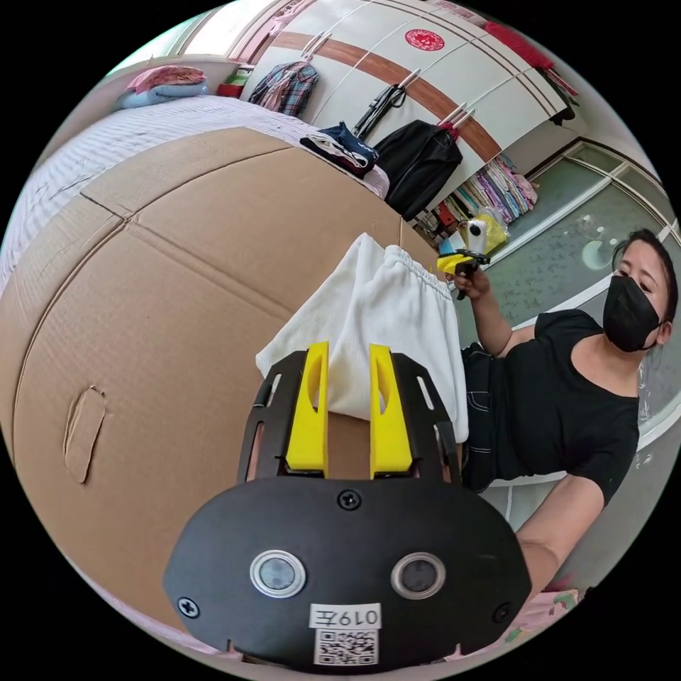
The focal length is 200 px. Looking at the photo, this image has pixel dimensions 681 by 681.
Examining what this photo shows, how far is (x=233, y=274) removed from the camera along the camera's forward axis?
0.287 metres

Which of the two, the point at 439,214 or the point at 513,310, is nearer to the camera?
the point at 513,310

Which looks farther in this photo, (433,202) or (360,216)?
(433,202)

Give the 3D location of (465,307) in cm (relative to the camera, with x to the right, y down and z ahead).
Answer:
(155.3, -49.8, 224.3)

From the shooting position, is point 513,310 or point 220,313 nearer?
point 220,313

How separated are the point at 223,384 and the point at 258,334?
0.294 ft

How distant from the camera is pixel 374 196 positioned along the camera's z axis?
2.577 feet

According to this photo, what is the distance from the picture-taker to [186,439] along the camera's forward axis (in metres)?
0.178

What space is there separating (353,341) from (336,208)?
0.489 metres

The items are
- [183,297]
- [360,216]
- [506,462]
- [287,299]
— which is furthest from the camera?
[360,216]

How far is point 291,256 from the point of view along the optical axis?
369 millimetres

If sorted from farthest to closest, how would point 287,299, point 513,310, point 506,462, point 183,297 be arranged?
point 513,310 > point 506,462 > point 287,299 > point 183,297

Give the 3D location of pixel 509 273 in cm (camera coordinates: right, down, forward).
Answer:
(195.8, -86.3, 177.4)

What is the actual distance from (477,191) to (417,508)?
3208 mm

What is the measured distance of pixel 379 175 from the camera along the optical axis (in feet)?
3.566

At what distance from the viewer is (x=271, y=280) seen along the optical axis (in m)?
0.324

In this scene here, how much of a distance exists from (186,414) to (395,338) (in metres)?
0.348

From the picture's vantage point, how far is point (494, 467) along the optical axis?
1.468 feet

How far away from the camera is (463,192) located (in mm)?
1876

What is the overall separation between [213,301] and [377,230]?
59.4 centimetres

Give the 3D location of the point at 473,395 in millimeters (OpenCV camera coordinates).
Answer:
(423, 161, 560)

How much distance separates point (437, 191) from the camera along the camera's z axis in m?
1.772

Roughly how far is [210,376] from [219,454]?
10.0 cm
